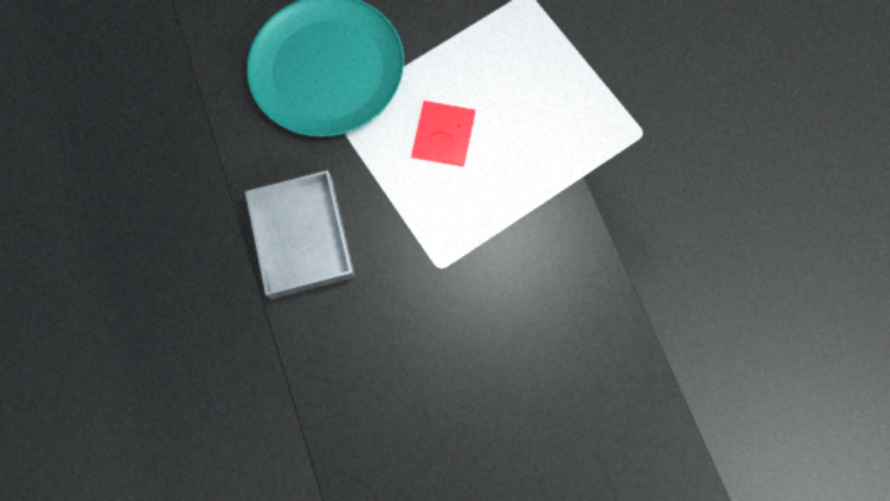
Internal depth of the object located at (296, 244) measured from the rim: 2.7 centimetres
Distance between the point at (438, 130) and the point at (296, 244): 27.7 centimetres
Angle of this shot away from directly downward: 15°
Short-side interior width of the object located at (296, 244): 12.0 centimetres
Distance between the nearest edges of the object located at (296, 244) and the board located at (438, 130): 12.6 centimetres
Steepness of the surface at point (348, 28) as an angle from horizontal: 2°
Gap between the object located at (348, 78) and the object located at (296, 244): 6.1 centimetres
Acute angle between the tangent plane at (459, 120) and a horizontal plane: 0°
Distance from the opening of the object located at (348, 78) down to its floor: 1.7 centimetres
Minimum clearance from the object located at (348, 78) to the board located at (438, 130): 4.3 centimetres
